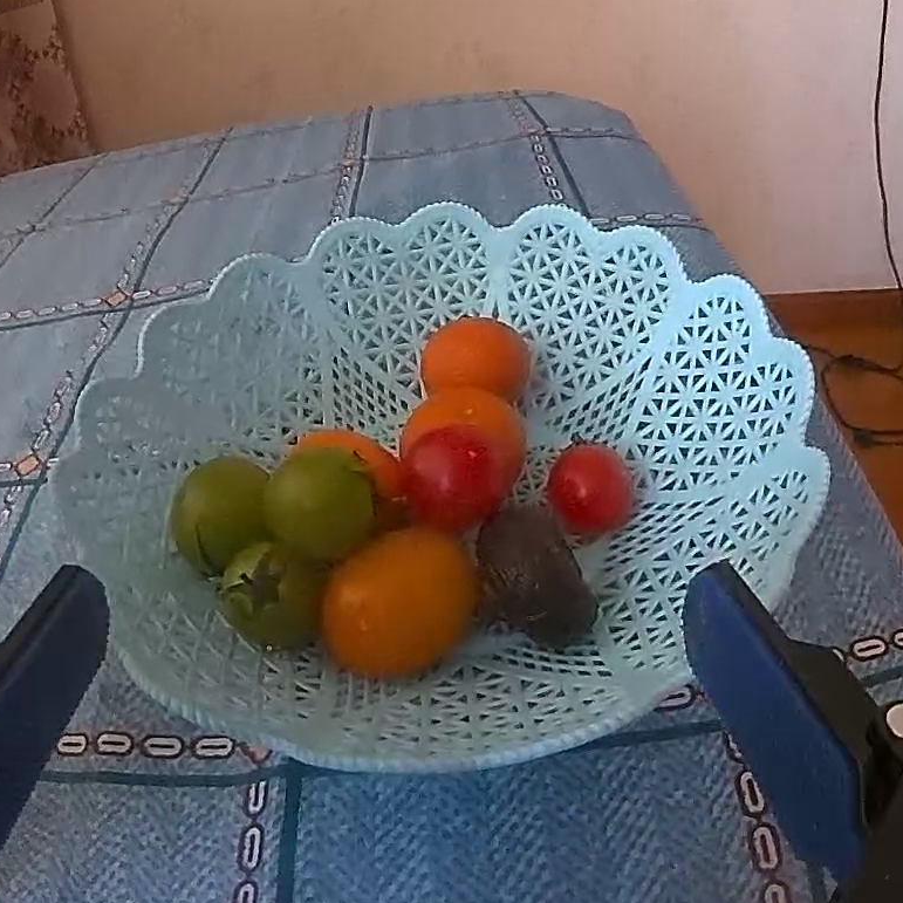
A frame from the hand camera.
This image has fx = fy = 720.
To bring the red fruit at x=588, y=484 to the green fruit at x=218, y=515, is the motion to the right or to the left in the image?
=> left
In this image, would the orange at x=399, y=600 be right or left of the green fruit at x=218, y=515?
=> right
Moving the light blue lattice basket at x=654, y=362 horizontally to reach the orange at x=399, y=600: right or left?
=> left
